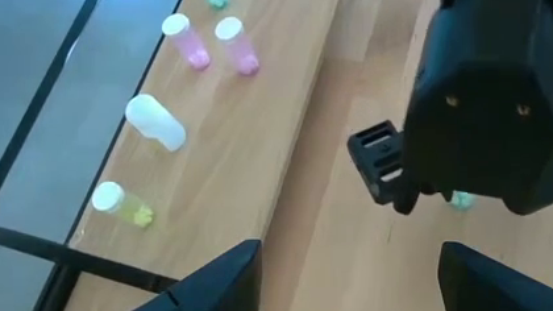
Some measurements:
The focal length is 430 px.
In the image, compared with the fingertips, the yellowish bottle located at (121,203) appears higher.
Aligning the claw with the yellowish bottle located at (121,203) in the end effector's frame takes 18.0 centimeters to the left and 8.3 centimeters down.
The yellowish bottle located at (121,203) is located 32.0 centimeters from the end effector's fingertips.
